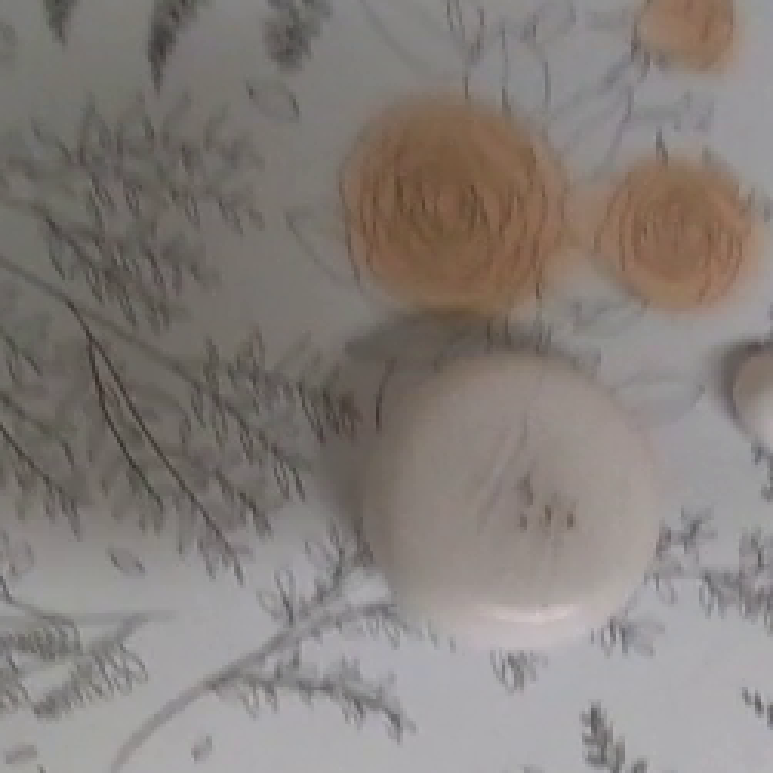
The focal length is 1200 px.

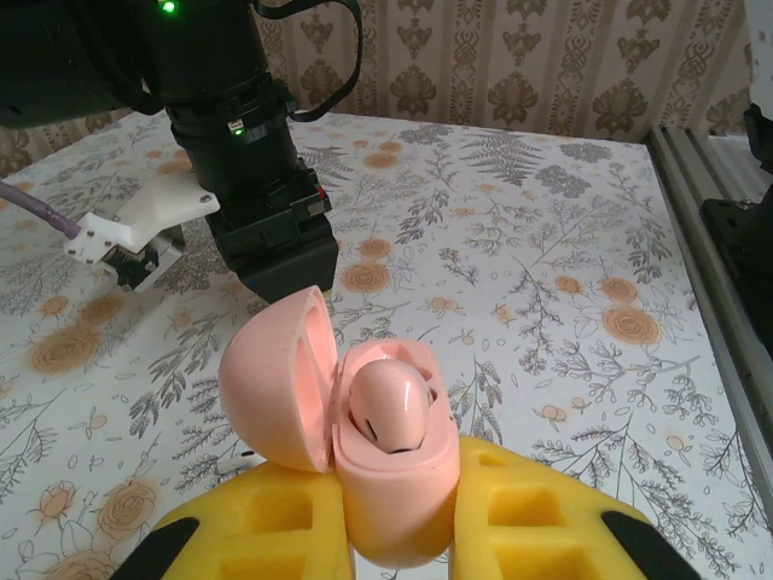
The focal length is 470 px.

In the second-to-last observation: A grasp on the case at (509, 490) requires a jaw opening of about 1.9in.
